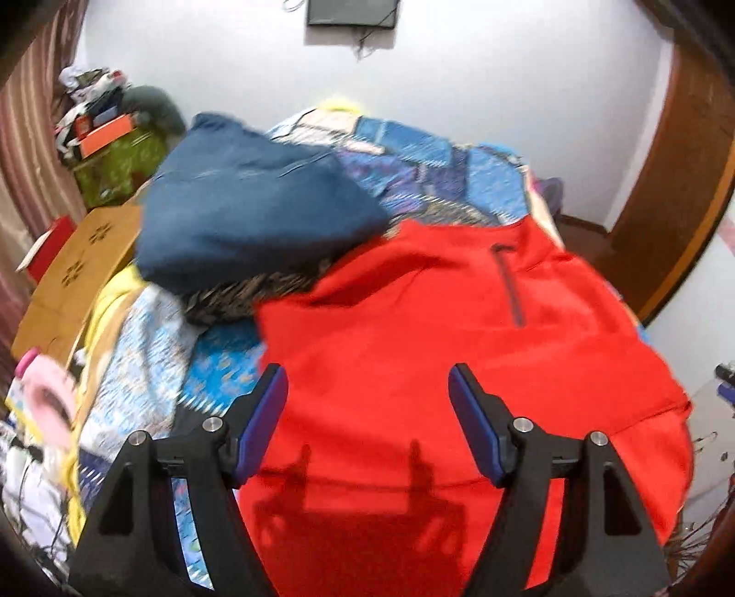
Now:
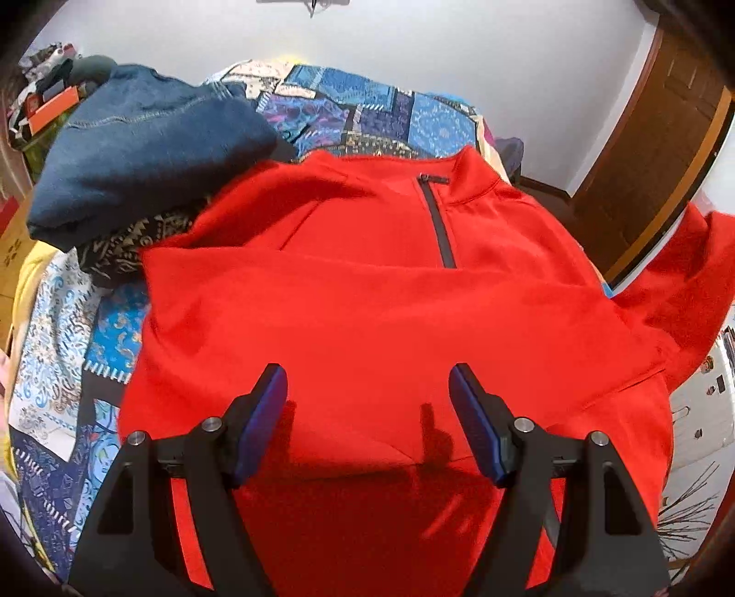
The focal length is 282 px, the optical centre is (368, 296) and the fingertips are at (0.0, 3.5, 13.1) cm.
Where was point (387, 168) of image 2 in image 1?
[466, 237]
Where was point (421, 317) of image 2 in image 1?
[494, 368]
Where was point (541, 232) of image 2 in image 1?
[588, 290]
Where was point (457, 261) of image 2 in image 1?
[524, 321]
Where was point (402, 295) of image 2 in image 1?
[480, 350]
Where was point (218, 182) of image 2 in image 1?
[336, 250]
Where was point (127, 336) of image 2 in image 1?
[233, 377]
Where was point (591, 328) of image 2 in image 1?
[626, 368]
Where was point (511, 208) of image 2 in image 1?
[565, 271]
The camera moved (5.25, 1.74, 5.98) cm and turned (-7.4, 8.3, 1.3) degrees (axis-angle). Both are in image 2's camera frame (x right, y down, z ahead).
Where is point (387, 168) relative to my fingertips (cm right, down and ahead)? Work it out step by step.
Same point in image 1: (466, 237)
Lens distortion: too large to triangulate
Depth by eye ≈ 28.6 cm
Right of the camera ≈ 2.0 cm
Down from the camera ≈ -14.1 cm
Offset = (right, down, depth) - fingertips = (2.0, -14.1, 28.6) - (0.0, 3.5, 13.1) = (2.0, -17.6, 15.5) cm
Between the fingers? no
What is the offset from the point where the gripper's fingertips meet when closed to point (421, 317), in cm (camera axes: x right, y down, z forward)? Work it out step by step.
Same point in image 1: (494, 368)
Lens distortion: too large to triangulate
Depth by eye ≈ 19.5 cm
Right of the camera = (x - centre x) × depth / focal length = (421 - 368) × 19.5 / 282 = 3.7 cm
Down from the camera = (y - centre y) × depth / focal length = (317 - 296) × 19.5 / 282 = 1.5 cm
Offset = (right, down, depth) - fingertips = (3.7, 1.5, 19.5) - (0.0, 3.5, 13.1) = (3.7, -2.0, 6.4) cm
Between the fingers? no
